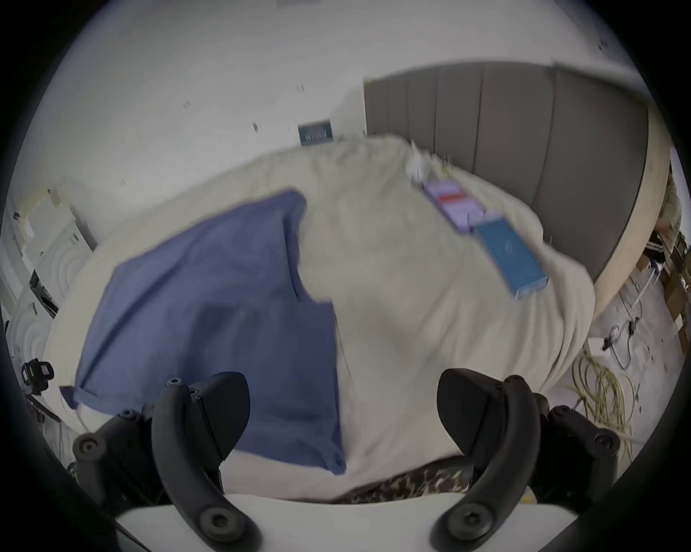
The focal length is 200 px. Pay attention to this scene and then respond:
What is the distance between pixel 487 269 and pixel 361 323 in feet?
0.61

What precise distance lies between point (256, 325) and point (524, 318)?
12.60 inches

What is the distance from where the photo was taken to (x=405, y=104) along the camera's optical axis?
481 millimetres

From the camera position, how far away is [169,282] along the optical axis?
28.2 cm

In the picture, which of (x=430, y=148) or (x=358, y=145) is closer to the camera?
(x=430, y=148)

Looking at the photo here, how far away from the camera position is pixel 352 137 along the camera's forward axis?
988mm

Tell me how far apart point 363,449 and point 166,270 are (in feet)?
1.45

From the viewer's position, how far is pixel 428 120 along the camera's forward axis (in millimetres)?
418

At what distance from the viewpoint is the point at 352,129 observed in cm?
95.9

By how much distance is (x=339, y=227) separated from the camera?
1.059ft

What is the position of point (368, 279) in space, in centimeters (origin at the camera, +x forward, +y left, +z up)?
(24.8, -2.8, -0.3)

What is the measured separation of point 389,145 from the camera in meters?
0.58

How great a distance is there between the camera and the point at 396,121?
58.0 cm

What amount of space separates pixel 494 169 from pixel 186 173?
137.2 centimetres

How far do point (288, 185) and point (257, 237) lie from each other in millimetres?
235

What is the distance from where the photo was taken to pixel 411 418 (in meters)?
0.15

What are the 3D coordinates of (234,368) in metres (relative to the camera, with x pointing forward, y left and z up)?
(0.189, 0.122, -0.101)

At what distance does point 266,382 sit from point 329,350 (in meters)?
0.07

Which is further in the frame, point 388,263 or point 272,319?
point 388,263

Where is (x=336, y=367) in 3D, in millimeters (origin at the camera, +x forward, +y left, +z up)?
(185, 9, -87)

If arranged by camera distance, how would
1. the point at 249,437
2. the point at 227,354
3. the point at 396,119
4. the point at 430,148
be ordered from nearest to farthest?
the point at 249,437 → the point at 227,354 → the point at 430,148 → the point at 396,119

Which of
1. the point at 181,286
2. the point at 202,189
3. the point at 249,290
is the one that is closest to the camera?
the point at 249,290
